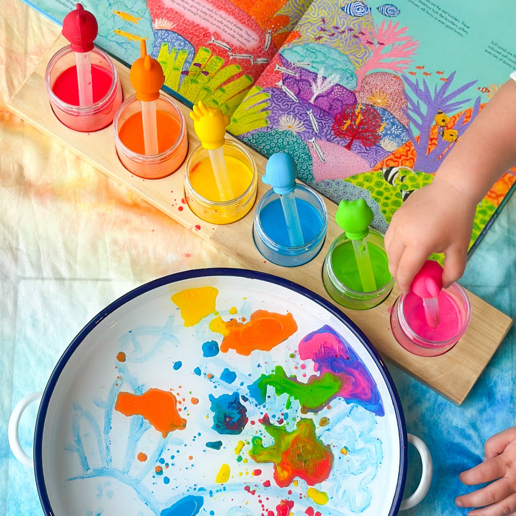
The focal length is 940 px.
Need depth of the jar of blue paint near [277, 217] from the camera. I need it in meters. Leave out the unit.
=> 0.771
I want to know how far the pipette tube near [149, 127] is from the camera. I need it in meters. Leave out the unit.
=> 0.749
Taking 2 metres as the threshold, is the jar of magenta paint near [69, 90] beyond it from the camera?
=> nope
